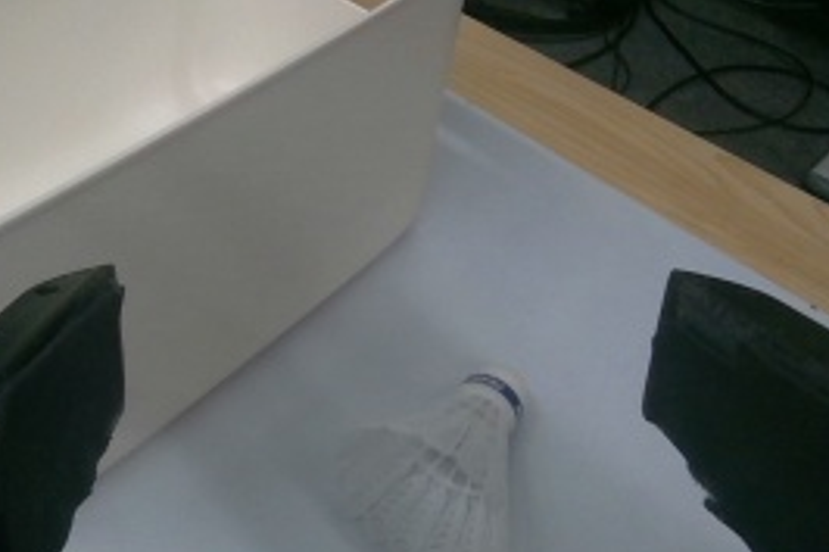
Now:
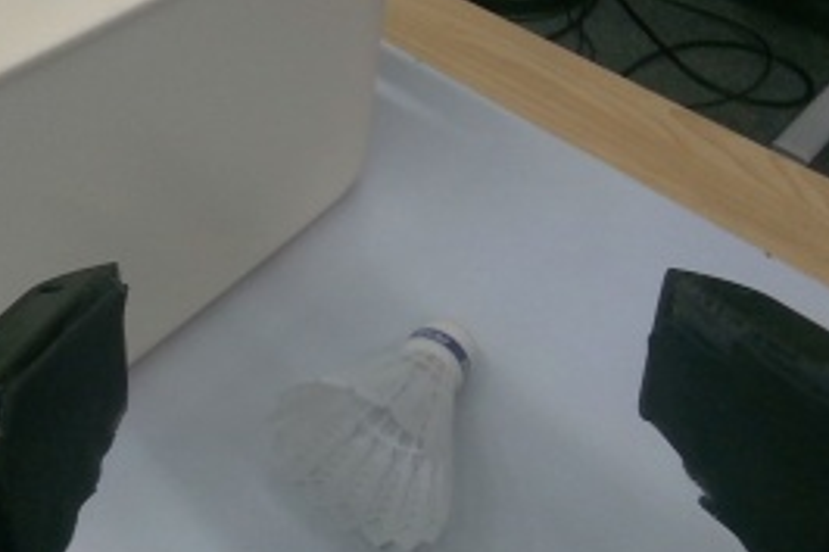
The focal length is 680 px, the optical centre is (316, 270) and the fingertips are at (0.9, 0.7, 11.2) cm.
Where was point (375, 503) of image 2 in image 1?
[430, 540]
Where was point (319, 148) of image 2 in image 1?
[382, 200]
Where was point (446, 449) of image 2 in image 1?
[502, 493]
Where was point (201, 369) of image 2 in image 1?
[260, 408]
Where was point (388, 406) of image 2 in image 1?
[452, 455]
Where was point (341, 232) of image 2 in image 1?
[395, 276]
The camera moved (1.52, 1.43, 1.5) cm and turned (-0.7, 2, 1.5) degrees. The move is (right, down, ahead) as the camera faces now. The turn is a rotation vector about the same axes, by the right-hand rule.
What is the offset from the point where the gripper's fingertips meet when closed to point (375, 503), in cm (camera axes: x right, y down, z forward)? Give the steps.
Same point in image 1: (430, 540)
Lens distortion: small
Corrected for the turn = (430, 540) rotated by (0.7, -2, -1.5) degrees = (412, 526)
Disparity in x = 412 - 375 = 37 px
Pixels from centre = 412 - 316 = 96 px
Depth = (focal length × move right - pixels from centre × move ahead) / disparity = (680 × 1.52 - 96 × 1.5) / 37 = (1033.6 - 144) / 37 = 889.6 / 37 = 24.0 cm
Right of the camera = (x - centre x) × depth / focal length = (375 - 316) × 24.0 / 680 = 2.1 cm
Down from the camera = (y - centre y) × depth / focal length = (503 - 270) × 24.0 / 680 = 8.2 cm
From the fingertips = (right, down, depth) - fingertips = (2.1, 8.2, 24.0) - (0.9, 0.7, 11.2) = (1.2, 7.5, 12.8) cm
Between the fingers? no
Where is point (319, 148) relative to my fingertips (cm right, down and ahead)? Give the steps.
Same point in image 1: (382, 200)
Lens distortion: small
Corrected for the turn = (382, 200) rotated by (0.7, -2, -1.5) degrees = (356, 190)
Disparity in y = 190 - 148 = 42 px
Pixels from centre = 190 - 270 = -80 px
Depth = (focal length × move down - pixels from centre × move ahead) / disparity = (680 × 1.43 - (-80) × 1.5) / 42 = (972.4 - (-120)) / 42 = 1092.4 / 42 = 26.0 cm
Right of the camera = (x - centre x) × depth / focal length = (319 - 316) × 26.0 / 680 = 0.1 cm
Down from the camera = (y - centre y) × depth / focal length = (148 - 270) × 26.0 / 680 = -4.7 cm
From the fingertips = (right, down, depth) - fingertips = (0.1, -4.7, 26.0) - (0.9, 0.7, 11.2) = (-0.8, -5.4, 14.8) cm
Between the fingers? no
